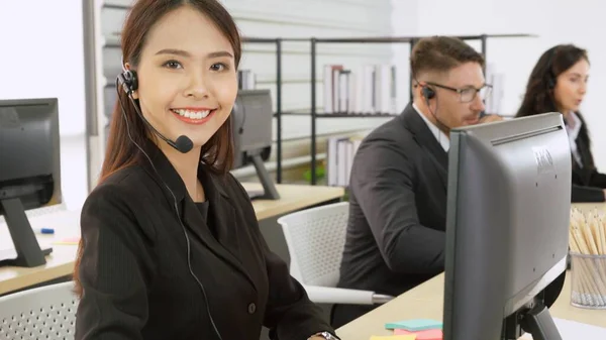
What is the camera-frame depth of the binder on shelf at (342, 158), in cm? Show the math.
Opposite edges: (346, 136), (343, 186)
Actual size across the view ≈ 31.5 cm
Apparent size = √((346 − 343)² + (186 − 136)²) = 50 px
Focal length ≈ 850 px
Distance from the camera = focal length × actual size / apparent size = 850 × 31.5 / 50 = 535.5 cm
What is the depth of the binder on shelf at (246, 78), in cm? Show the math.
Opposite edges: (247, 69), (247, 89)
Actual size across the view ≈ 11.9 cm
Apparent size = 89 − 69 = 20 px
Distance from the camera = focal length × actual size / apparent size = 850 × 11.9 / 20 = 505.8 cm
